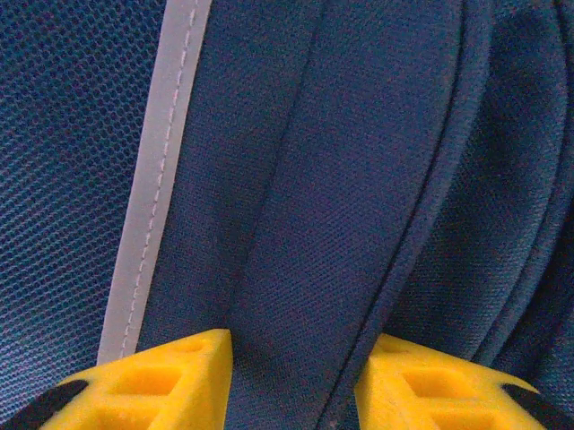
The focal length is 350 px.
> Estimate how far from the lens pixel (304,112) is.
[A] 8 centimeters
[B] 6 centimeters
A
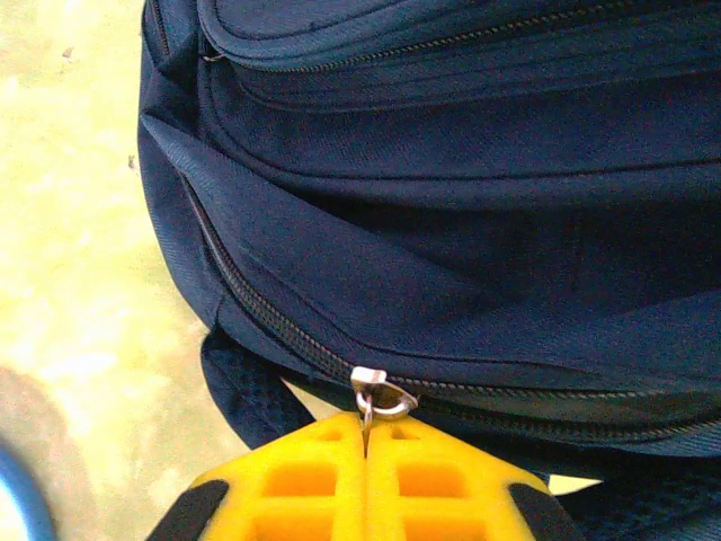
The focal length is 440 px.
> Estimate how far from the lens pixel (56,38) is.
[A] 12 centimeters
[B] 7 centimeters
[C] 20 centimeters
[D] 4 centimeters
C
